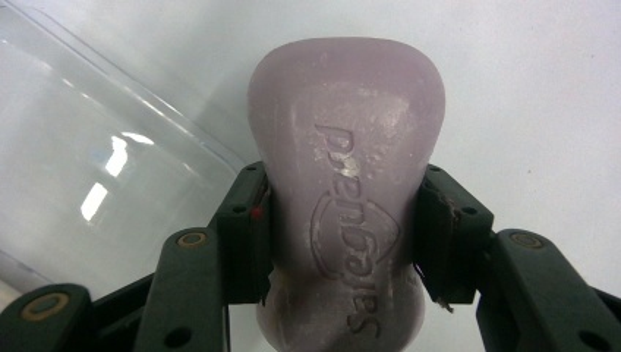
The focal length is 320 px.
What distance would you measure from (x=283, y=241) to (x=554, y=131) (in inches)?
5.13

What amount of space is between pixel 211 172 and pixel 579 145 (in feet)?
0.519

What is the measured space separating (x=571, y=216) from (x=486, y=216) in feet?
0.360

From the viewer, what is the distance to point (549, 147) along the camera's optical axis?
0.446 feet

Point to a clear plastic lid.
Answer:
(94,160)

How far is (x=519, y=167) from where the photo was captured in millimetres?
137

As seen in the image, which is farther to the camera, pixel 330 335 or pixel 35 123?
pixel 35 123

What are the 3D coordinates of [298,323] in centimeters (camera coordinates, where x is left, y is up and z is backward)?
(0.3, -3.5, -7.5)

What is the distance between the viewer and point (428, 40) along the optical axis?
12.8 cm

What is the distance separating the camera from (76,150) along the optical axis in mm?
131

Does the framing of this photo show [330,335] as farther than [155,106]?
No

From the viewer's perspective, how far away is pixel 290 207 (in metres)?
0.072

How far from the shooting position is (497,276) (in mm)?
65

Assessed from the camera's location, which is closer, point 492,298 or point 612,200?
point 492,298

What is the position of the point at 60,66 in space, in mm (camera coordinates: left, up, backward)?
(99, 44, -125)

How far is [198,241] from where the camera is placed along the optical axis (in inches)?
2.60

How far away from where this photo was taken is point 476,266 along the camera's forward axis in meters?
0.070

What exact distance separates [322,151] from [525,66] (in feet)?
0.374
